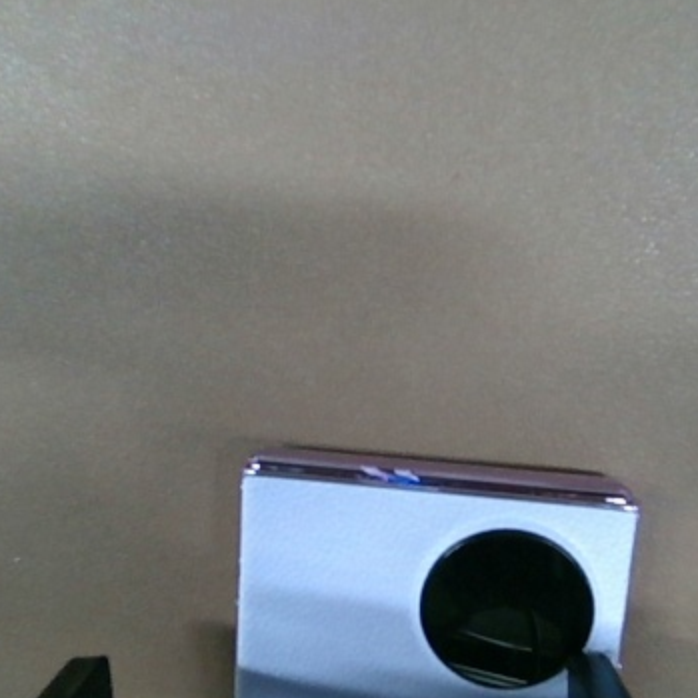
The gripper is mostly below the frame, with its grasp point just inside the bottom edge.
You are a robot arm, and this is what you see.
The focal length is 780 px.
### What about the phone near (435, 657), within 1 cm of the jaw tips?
no

